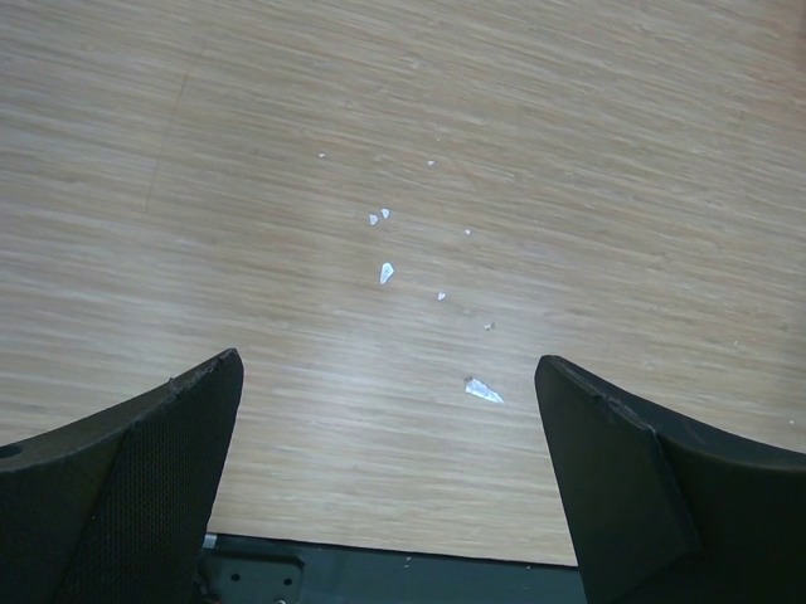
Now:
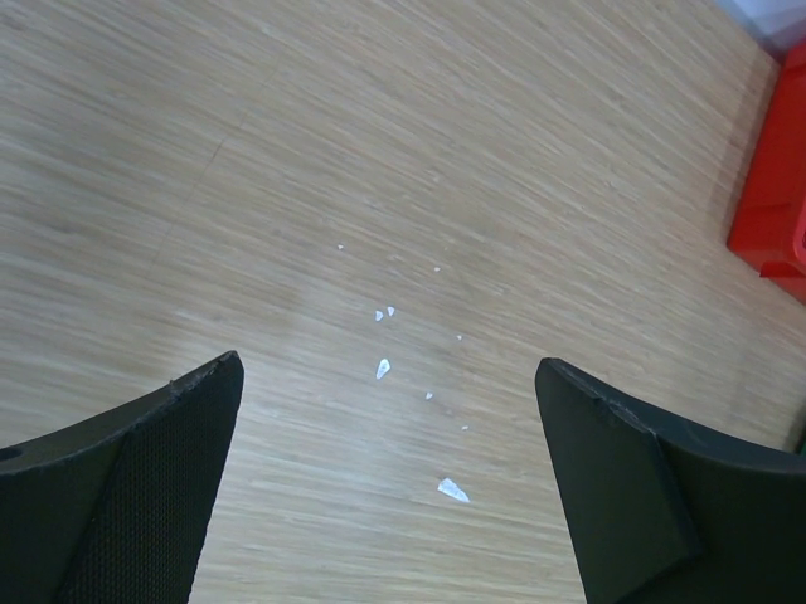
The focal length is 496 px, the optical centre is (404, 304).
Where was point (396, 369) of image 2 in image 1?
[400, 272]
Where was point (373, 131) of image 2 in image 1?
[336, 28]
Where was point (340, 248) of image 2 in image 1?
[322, 157]
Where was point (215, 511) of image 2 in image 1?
[245, 417]
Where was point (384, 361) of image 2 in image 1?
[387, 265]
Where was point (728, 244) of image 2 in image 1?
out of view
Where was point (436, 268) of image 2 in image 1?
[429, 162]
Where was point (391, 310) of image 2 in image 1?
[385, 212]
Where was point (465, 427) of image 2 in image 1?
[488, 325]
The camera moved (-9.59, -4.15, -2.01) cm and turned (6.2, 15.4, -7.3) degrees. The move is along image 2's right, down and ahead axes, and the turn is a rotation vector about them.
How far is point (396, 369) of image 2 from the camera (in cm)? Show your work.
Same point in image 1: (400, 272)
Lens distortion: small
With the camera's turn undone = (400, 272) rotated by (-6.2, -15.4, 7.3) degrees = (264, 317)
Parallax in x = 264 - 396 = -132 px
Pixels from centre = 264 - 404 = -140 px
Depth = (focal length · move right - pixels from centre · move ahead) / parallax = (496 · (-9.59) - (-140) · (-2.01)) / (-132) = (-4756.64 - 281.4) / (-132) = -5038.04 / (-132) = 38.2 cm
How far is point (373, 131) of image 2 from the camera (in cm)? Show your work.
Same point in image 1: (336, 28)
Lens distortion: small
With the camera's turn undone = (336, 28) rotated by (-6.2, -15.4, 7.3) degrees = (234, 65)
Parallax in x = 234 - 373 = -139 px
Pixels from centre = 234 - 404 = -170 px
Depth = (focal length · move right - pixels from centre · move ahead) / parallax = (496 · (-9.59) - (-170) · (-2.01)) / (-139) = (-4756.64 - 341.7) / (-139) = -5098.34 / (-139) = 36.7 cm
